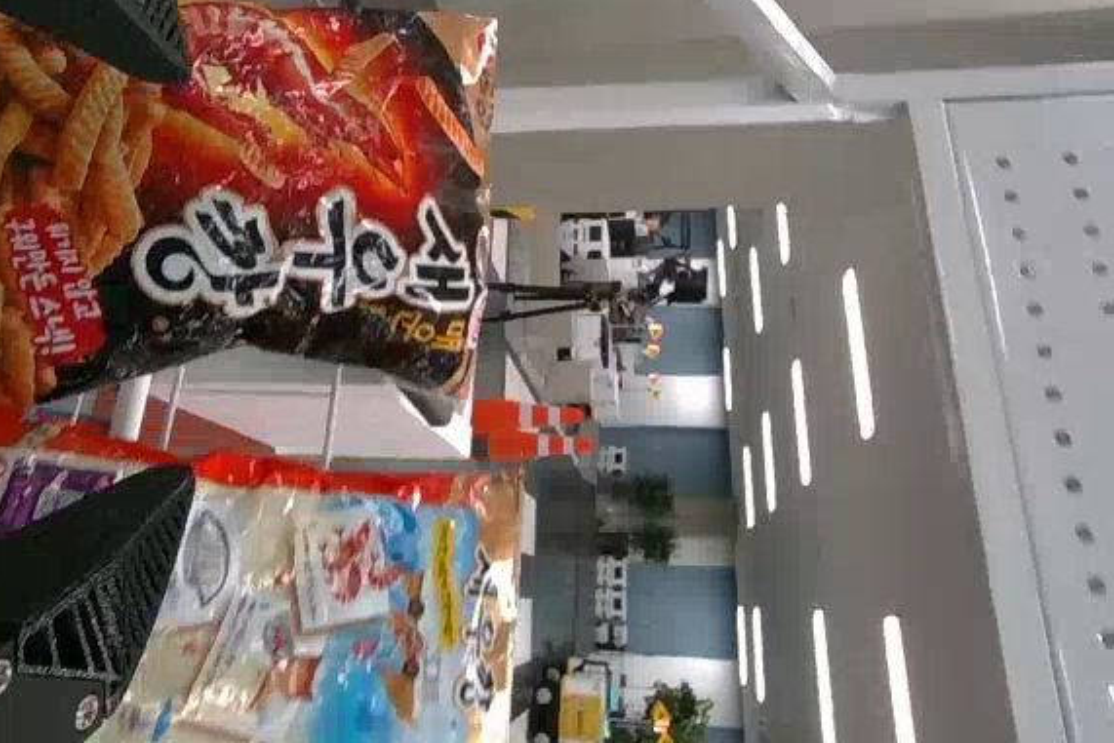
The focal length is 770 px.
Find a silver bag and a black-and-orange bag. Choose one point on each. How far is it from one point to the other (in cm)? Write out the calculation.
Silver bag: pixel (334, 587), depth: about 25.4 cm
Black-and-orange bag: pixel (276, 178), depth: about 24.8 cm
Gap across the image: about 13.6 cm
Depth gap = 25.4 - 24.8 = 0.6 cm
Straight-line distance = sqrt(gap across the image^2 + depth gap^2) = sqrt(13.6^2 + 0.6^2) = 13.6 cm
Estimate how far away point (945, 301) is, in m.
0.291
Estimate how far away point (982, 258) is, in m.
0.295
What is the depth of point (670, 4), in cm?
178.0
